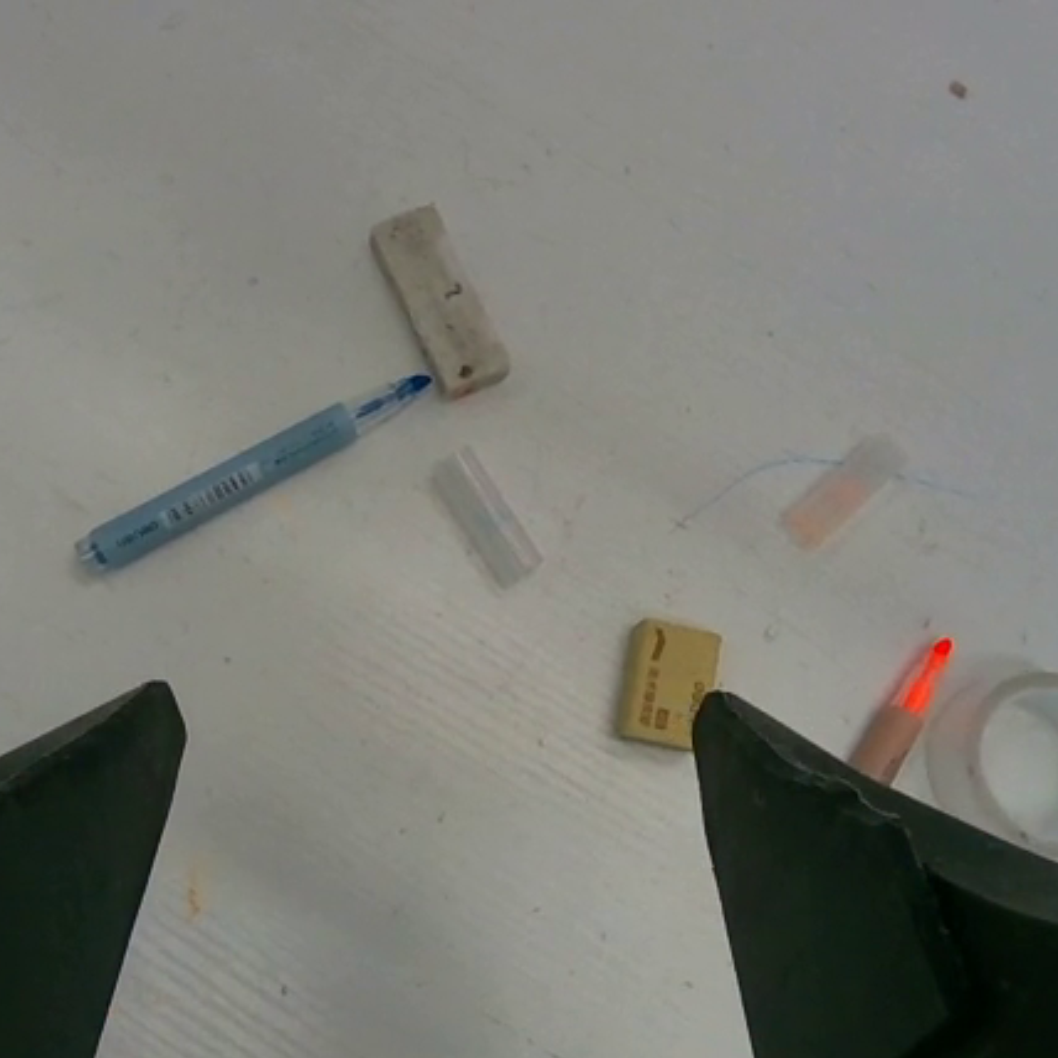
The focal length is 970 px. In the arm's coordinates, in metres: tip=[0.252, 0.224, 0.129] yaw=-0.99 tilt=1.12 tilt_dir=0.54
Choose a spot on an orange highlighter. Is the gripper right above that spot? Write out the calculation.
Orange highlighter: pixel (888, 740)
Going straight down, the gripper lands at: (416, 765)
Gap right in the image ~ 0.130 m
Gap up in the image ~ 0.008 m
Image right, in the arm's axes = (cos(yaw), sin(yaw)) = (cos(-0.99), sin(-0.99)) = (0.549, -0.836)
Image up, in the arm's axes = (-sin(yaw), cos(yaw)) = (0.836, 0.549)
Move = gap right * image right + gap up * image up = 0.130 * (0.549, -0.836) + 0.008 * (0.836, 0.549) = (0.078, -0.104) m
Target = tip + move = (0.252, 0.224) + (0.078, -0.104) = (0.330, 0.120) m
Distance to move = sqrt(0.078**2 + (-0.104)**2) = 0.130 m
Lined up (within 0.02 m)? 0.130 >= 0.02, so no
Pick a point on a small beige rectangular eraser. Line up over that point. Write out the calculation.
Small beige rectangular eraser: pixel (411, 245)
Going straight down, the gripper lands at: (416, 765)
Gap right in the image ~ -0.005 m
Gap up in the image ~ 0.146 m
Image right, in the arm's axes = (cos(yaw), sin(yaw)) = (cos(-0.99), sin(-0.99)) = (0.549, -0.836)
Image up, in the arm's axes = (-sin(yaw), cos(yaw)) = (0.836, 0.549)
Move = gap right * image right + gap up * image up = -0.005 * (0.549, -0.836) + 0.146 * (0.836, 0.549) = (0.119, 0.084) m
Target = tip + move = (0.252, 0.224) + (0.119, 0.084) = (0.371, 0.308) m
Distance to move = sqrt(0.119**2 + 0.084**2) = 0.146 m
Already lined up (within 0.02 m)? 0.146 >= 0.02, so no
